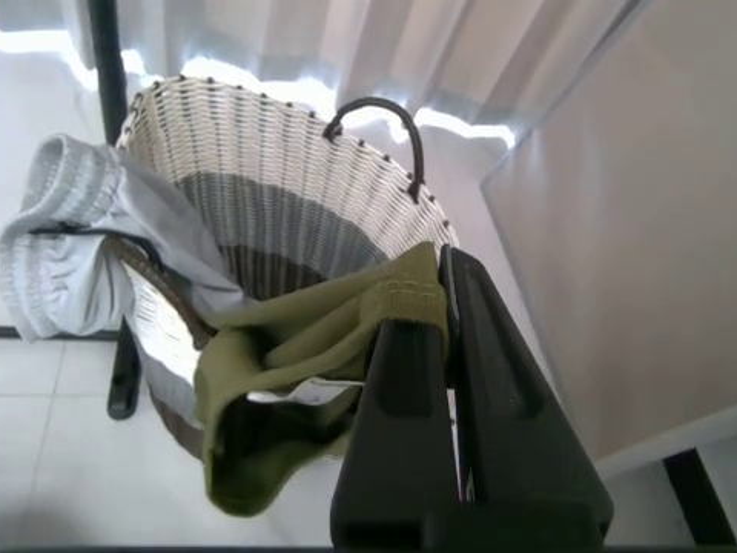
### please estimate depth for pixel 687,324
0.832 metres.

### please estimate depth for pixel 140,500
0.733 metres.

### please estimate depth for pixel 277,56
1.207 metres.

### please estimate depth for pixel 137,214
0.410 metres.

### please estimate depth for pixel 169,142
0.660 metres.

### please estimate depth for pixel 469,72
1.299 metres.

